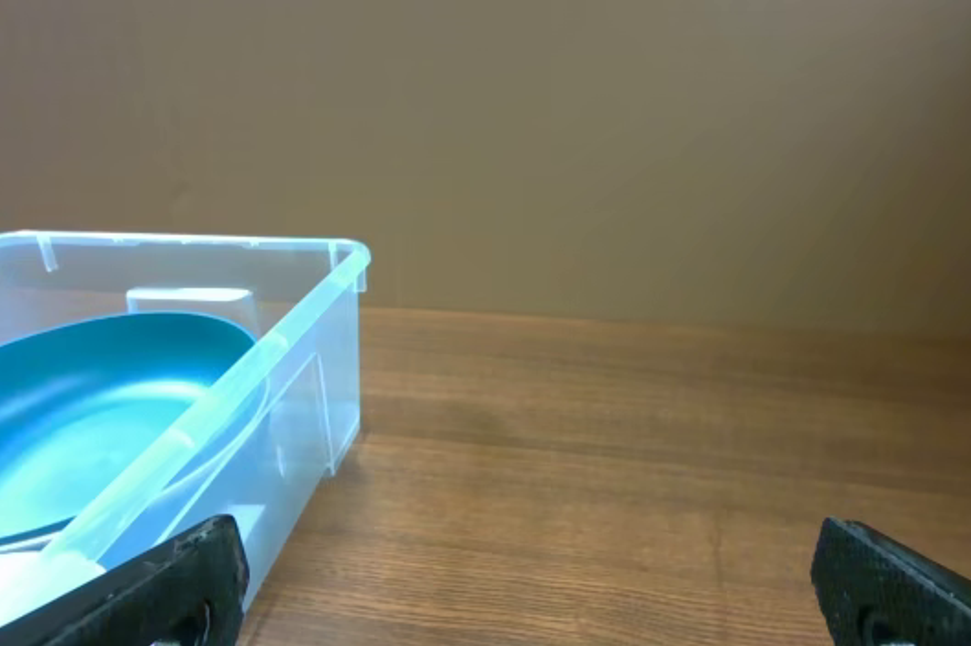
Prompt: How far am I from the container @ 270,419, measured at the fingertips? Tell me briefly.
Response: 0.232 m, roughly.

Prompt: Does aligning the hand with the blue bowl @ 79,391 involve moving right? Write 1 for yes and 0 for no.
Response: 0

Prompt: How far must the jaws travel forward to reach the level of the blue bowl @ 79,391? Answer in a sentence.
Response: I'd say 0.271 m.

